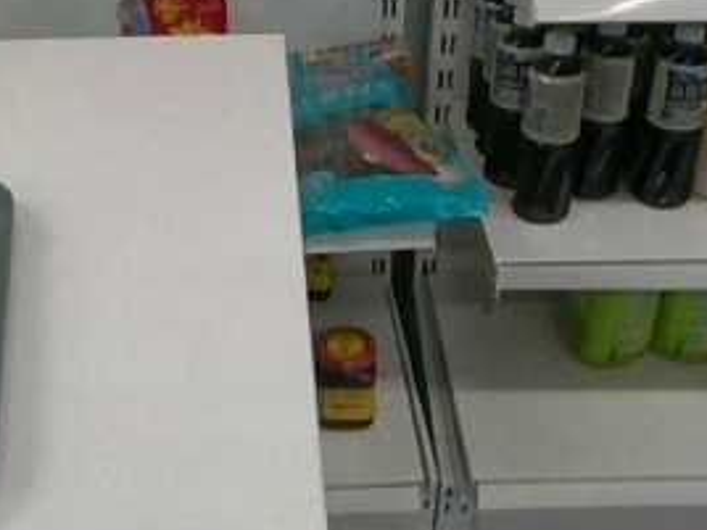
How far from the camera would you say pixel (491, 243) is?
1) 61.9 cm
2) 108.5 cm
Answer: 2
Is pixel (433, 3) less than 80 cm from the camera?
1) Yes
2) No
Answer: 2
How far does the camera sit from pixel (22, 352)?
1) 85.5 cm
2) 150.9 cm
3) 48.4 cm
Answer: 3
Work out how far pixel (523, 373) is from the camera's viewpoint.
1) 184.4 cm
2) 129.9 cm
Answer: 2
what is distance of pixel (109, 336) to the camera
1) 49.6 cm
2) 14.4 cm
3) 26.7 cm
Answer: 1
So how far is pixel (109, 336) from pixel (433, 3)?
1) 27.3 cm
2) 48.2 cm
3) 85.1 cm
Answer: 3
